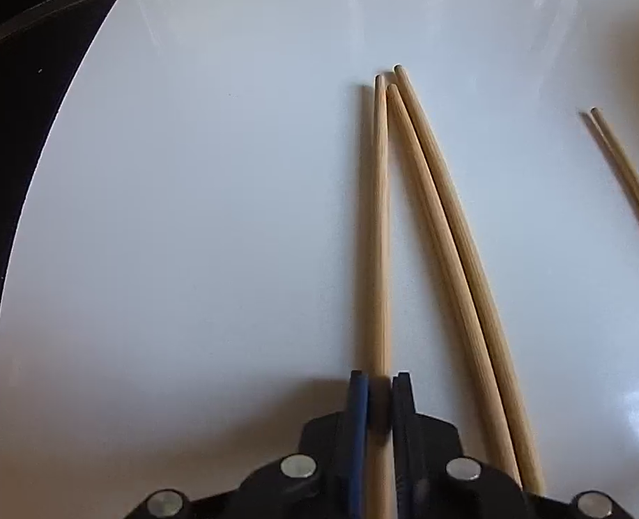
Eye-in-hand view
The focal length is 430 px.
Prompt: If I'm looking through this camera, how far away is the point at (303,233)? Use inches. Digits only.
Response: 6.1

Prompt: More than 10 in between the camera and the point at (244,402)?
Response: No.

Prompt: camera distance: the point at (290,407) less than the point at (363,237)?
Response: Yes.

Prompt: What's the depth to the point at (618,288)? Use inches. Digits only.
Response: 5.3

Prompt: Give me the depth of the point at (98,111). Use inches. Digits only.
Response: 7.8

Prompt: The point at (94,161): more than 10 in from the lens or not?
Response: No.

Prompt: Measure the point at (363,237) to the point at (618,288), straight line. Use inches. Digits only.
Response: 4.0

